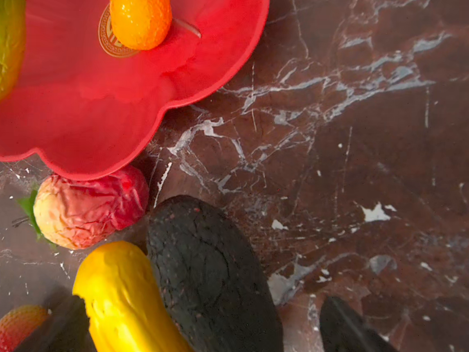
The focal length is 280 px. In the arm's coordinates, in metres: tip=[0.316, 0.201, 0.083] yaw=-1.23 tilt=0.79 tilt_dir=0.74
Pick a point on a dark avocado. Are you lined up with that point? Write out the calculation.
Dark avocado: at (201, 243)
Going straight down, the gripper lands at: (218, 292)
Offset right in the image ~ -0.007 m
Offset up in the image ~ 0.018 m
Image right, in the arm's axes = (cos(yaw), sin(yaw)) = (cos(-1.23), sin(-1.23)) = (0.334, -0.942)
Image up, in the arm's axes = (-sin(yaw), cos(yaw)) = (0.942, 0.334)
Move = offset right * image right + offset up * image up = -0.007 * (0.334, -0.942) + 0.018 * (0.942, 0.334) = (0.015, 0.013) m
Target = tip + move = (0.316, 0.201) + (0.015, 0.013) = (0.331, 0.214) m
Length of the move = sqrt(0.015**2 + 0.013**2) = 0.01985 m
Lined up (within 0.02 m)? 0.01985 < 0.02, so yes
